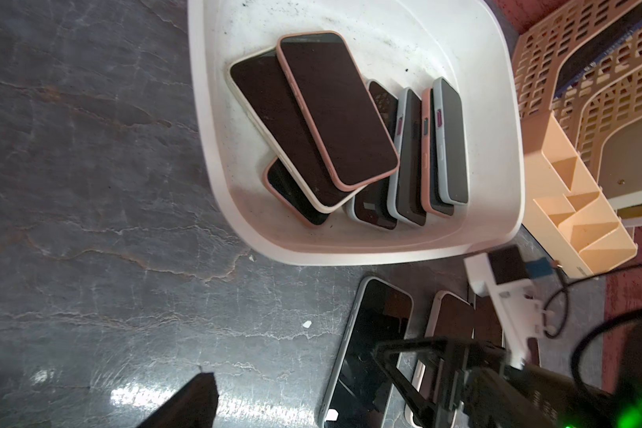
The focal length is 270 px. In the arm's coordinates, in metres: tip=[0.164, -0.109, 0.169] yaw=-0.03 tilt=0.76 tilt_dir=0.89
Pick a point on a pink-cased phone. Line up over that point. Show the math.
Pink-cased phone: at (348, 181)
Going straight down, the gripper lands at: (252, 312)
Offset right in the image ≈ 0.072 m
Offset up in the image ≈ 0.110 m
Image right, in the arm's axes = (cos(yaw), sin(yaw)) = (cos(-0.03), sin(-0.03)) = (1.000, -0.030)
Image up, in the arm's axes = (-sin(yaw), cos(yaw)) = (0.030, 1.000)
Move = offset right × image right + offset up × image up = 0.072 × (1.000, -0.030) + 0.110 × (0.030, 1.000) = (0.075, 0.108) m
Target = tip + move = (0.164, -0.109) + (0.075, 0.108) = (0.239, -0.001) m
Distance to move = √(0.075² + 0.108²) = 0.131 m
Lined up before moving (within 0.02 m)? 0.131 ≥ 0.02, so no
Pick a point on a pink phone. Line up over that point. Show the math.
Pink phone: at (351, 134)
Going straight down, the gripper lands at: (252, 312)
Offset right in the image ≈ 0.077 m
Offset up in the image ≈ 0.154 m
Image right, in the arm's axes = (cos(yaw), sin(yaw)) = (cos(-0.03), sin(-0.03)) = (1.000, -0.030)
Image up, in the arm's axes = (-sin(yaw), cos(yaw)) = (0.030, 1.000)
Move = offset right × image right + offset up × image up = 0.077 × (1.000, -0.030) + 0.154 × (0.030, 1.000) = (0.082, 0.152) m
Target = tip + move = (0.164, -0.109) + (0.082, 0.152) = (0.246, 0.043) m
Distance to move = √(0.082² + 0.152²) = 0.173 m
Lined up before moving (within 0.02 m)? 0.173 ≥ 0.02, so no
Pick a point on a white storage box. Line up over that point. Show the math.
White storage box: at (414, 39)
Going straight down, the gripper lands at: (252, 312)
Offset right in the image ≈ 0.196 m
Offset up in the image ≈ 0.319 m
Image right, in the arm's axes = (cos(yaw), sin(yaw)) = (cos(-0.03), sin(-0.03)) = (1.000, -0.030)
Image up, in the arm's axes = (-sin(yaw), cos(yaw)) = (0.030, 1.000)
Move = offset right × image right + offset up × image up = 0.196 × (1.000, -0.030) + 0.319 × (0.030, 1.000) = (0.206, 0.313) m
Target = tip + move = (0.164, -0.109) + (0.206, 0.313) = (0.370, 0.204) m
Distance to move = √(0.206² + 0.313²) = 0.375 m
Lined up before moving (within 0.02 m)? 0.375 ≥ 0.02, so no
